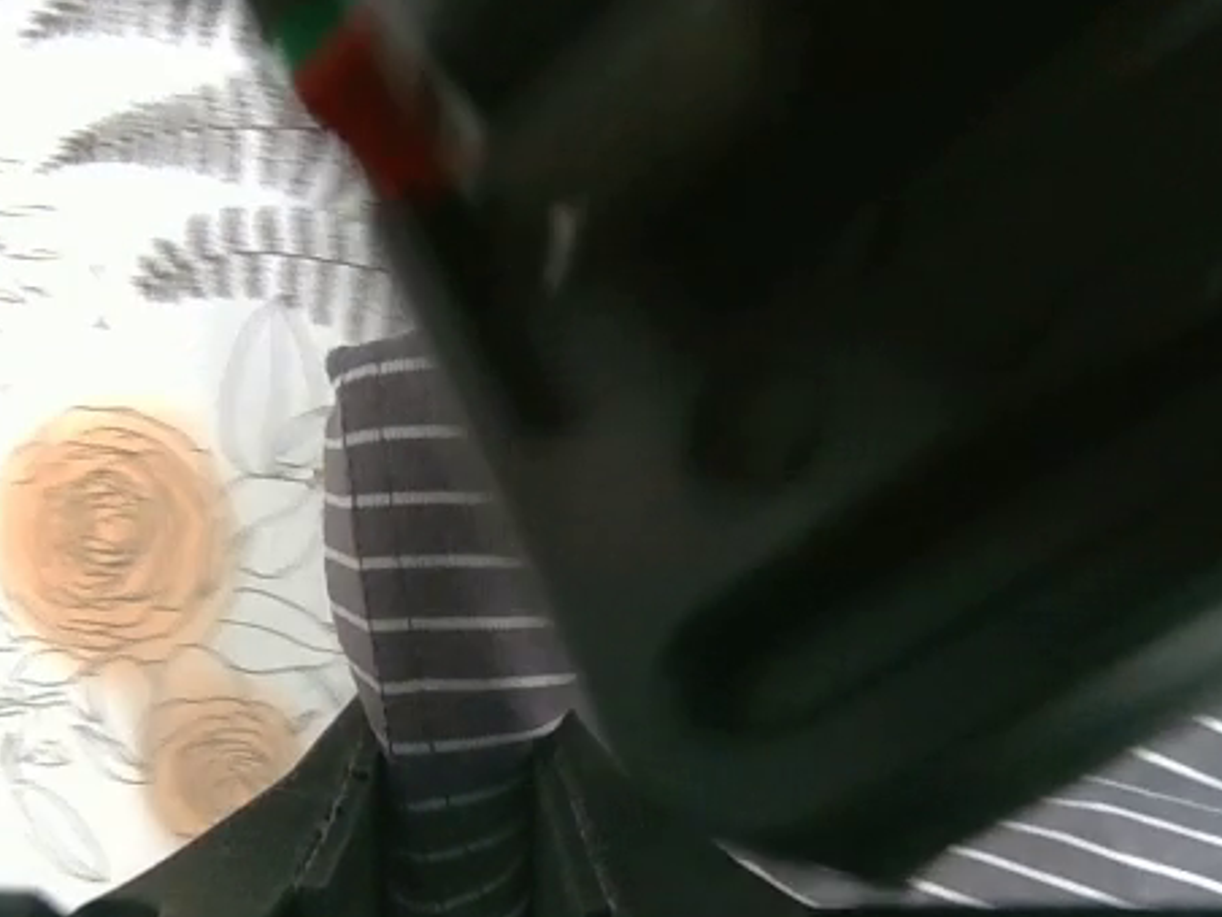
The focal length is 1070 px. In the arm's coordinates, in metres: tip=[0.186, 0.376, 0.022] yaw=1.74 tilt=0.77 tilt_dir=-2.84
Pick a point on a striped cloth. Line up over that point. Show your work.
Striped cloth: at (1215, 812)
Going straight down, the gripper lands at: (458, 716)
Gap right in the image ≈ 0.097 m
Gap up in the image ≈ -0.007 m
Image right, in the arm's axes = (cos(yaw), sin(yaw)) = (cos(1.74), sin(1.74)) = (-0.168, 0.986)
Image up, in the arm's axes = (-sin(yaw), cos(yaw)) = (-0.986, -0.168)
Move = gap right × image right + gap up × image up = 0.097 × (-0.168, 0.986) + (-0.007) × (-0.986, -0.168) = (-0.009, 0.097) m
Target = tip + move = (0.186, 0.376) + (-0.009, 0.097) = (0.177, 0.473) m
Length of the move = √((-0.009)² + 0.097²) = 0.097 m
Lined up before moving (within 0.02 m)? 0.097 ≥ 0.02, so no
